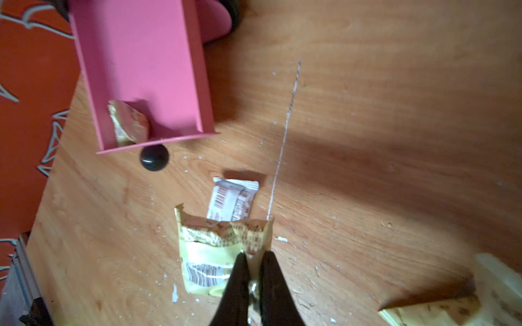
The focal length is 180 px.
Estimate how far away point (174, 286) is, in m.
0.227
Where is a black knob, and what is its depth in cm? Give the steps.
Pixel: (155, 154)
Endpoints: (153, 145), (156, 170)
Apparent size = sqrt((156 - 153)**2 + (170 - 145)**2) = 25 px
True size ~ 2.7 cm
Depth = focal length * true size / apparent size = 180 * 2.7 / 25 = 19.4 cm
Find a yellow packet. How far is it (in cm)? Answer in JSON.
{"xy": [213, 241], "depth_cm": 9.8}
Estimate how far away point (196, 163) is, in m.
0.239
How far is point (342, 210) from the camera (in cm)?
15.5
